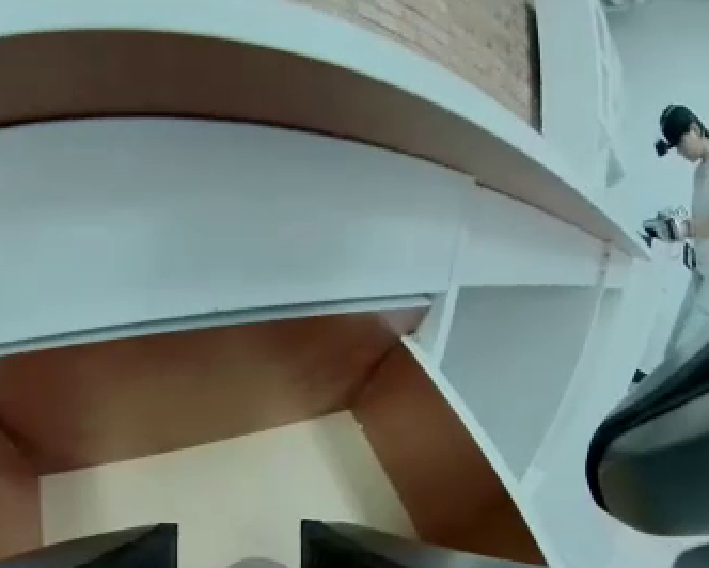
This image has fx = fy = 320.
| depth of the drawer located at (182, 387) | 15.2 centimetres |
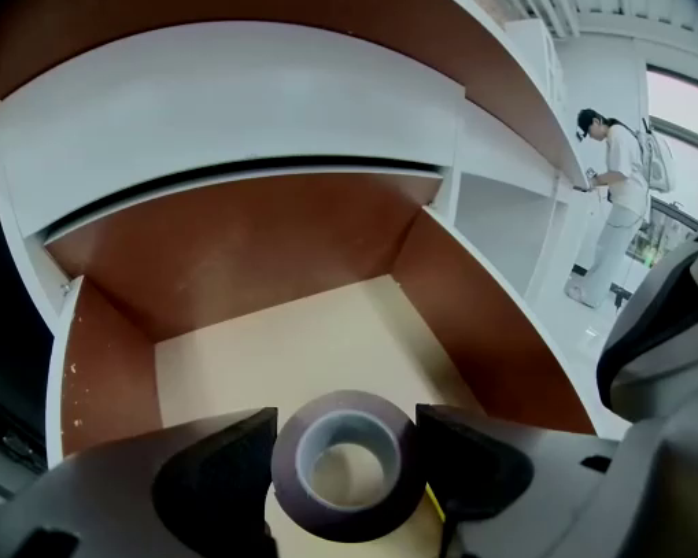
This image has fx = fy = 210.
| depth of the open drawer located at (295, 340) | 18.0 centimetres |
